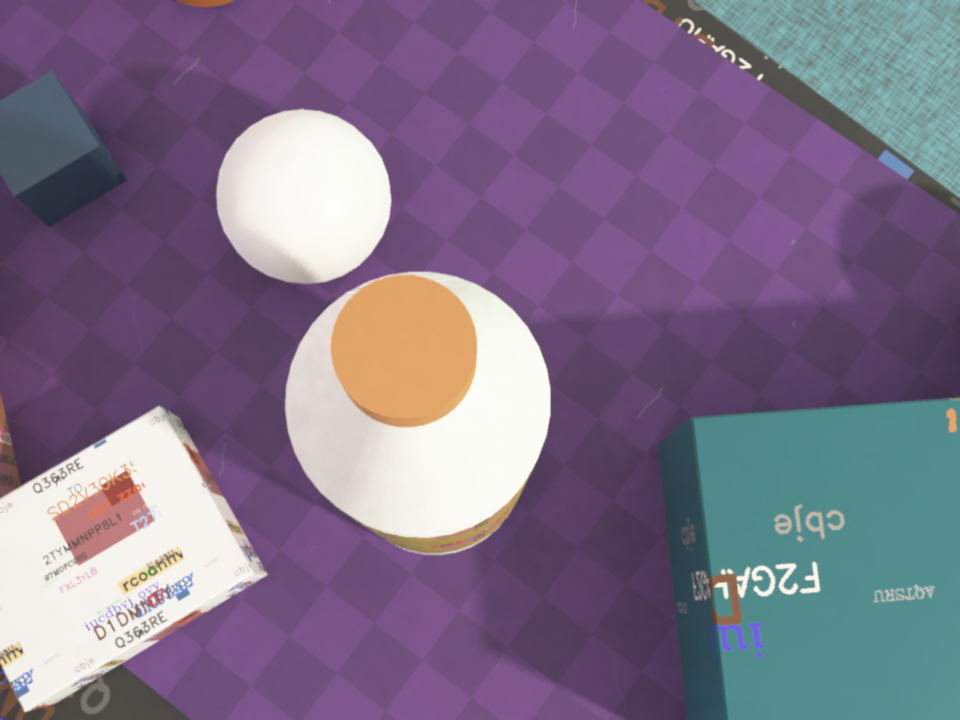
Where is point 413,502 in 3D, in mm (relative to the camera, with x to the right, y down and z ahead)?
(-16, 35, 280)

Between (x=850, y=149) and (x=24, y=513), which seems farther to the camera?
(x=850, y=149)

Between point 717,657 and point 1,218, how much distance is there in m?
0.323

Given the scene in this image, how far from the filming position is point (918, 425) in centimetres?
37.9

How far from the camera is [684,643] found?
42.0 cm

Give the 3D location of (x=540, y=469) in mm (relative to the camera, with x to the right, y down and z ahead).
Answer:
(23, 42, 445)

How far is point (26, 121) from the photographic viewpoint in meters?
0.433

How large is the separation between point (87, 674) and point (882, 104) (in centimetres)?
102.7

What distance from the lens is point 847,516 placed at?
1.222 ft

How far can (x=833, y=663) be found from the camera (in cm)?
36.3

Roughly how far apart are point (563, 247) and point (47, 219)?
205 millimetres

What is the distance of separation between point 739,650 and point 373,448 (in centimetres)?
16.2

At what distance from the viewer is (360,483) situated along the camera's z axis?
0.278m

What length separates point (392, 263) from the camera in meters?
0.461

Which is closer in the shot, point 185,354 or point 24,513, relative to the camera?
point 24,513

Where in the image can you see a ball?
[303,196]

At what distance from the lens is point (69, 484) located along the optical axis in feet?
1.351

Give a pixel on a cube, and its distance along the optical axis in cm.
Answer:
(52,151), 43.1 cm

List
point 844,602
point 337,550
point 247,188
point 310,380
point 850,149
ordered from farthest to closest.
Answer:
point 850,149, point 337,550, point 247,188, point 844,602, point 310,380
